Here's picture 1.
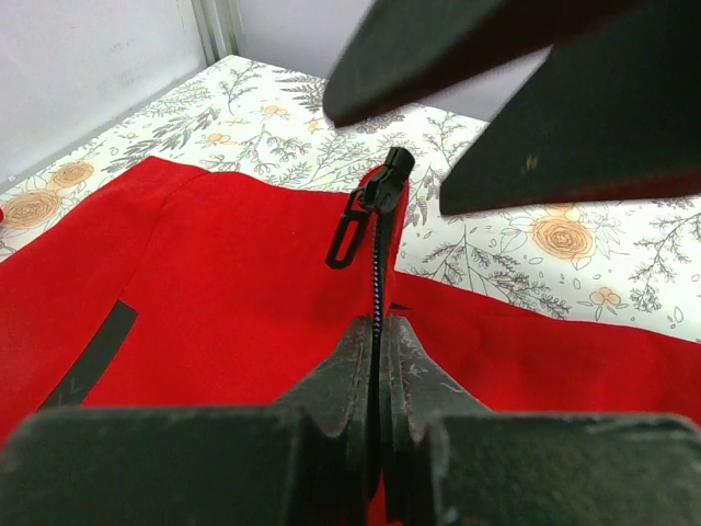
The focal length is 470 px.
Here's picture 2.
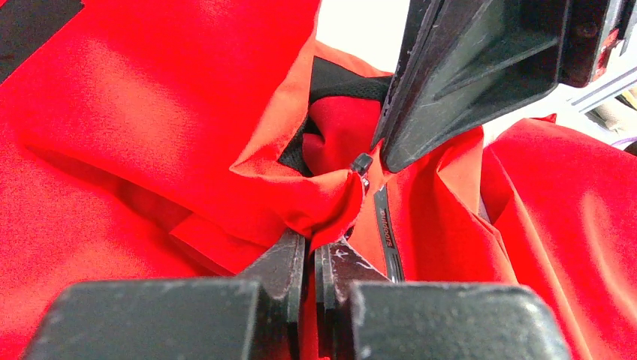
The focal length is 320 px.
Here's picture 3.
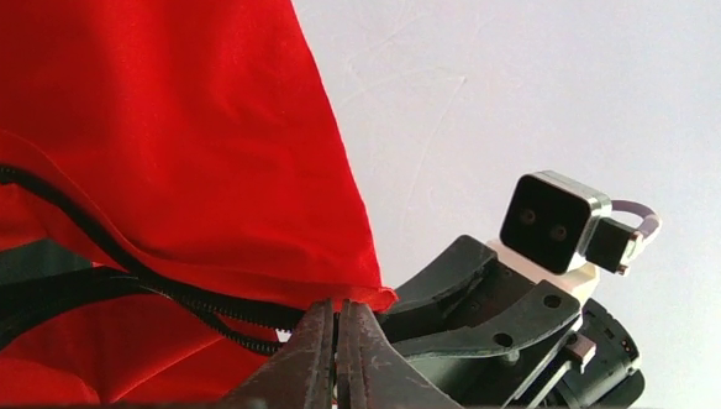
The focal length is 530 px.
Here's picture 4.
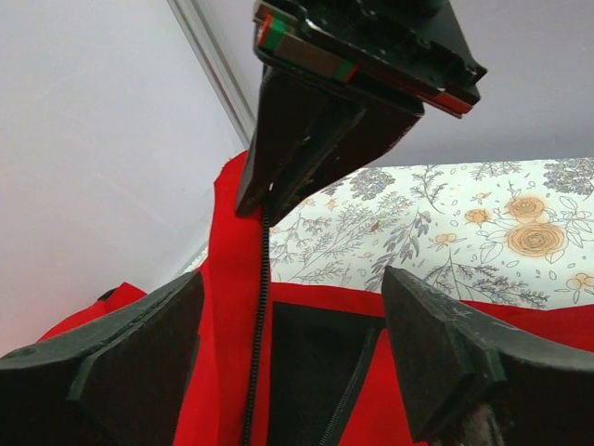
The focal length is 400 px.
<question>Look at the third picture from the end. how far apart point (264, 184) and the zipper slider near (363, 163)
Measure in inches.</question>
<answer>Around 1.5 in</answer>
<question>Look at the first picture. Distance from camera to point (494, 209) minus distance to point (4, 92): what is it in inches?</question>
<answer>Around -8.9 in</answer>
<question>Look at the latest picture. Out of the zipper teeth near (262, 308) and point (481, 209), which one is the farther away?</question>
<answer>Point (481, 209)</answer>
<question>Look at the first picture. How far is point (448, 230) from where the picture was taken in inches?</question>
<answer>Around 11.9 in</answer>
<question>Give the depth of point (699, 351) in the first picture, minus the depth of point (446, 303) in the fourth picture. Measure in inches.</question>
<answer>4.4 in</answer>
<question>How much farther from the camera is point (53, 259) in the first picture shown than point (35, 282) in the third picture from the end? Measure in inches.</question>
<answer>5.4 in</answer>
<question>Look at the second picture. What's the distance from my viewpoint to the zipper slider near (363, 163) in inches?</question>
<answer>Around 4.8 in</answer>
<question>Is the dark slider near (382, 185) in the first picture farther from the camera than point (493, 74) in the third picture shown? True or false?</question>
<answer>False</answer>
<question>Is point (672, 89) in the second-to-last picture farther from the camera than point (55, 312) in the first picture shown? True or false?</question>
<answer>True</answer>
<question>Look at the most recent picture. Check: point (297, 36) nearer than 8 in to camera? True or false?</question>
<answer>True</answer>
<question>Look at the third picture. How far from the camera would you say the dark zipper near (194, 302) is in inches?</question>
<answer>Around 6.8 in</answer>
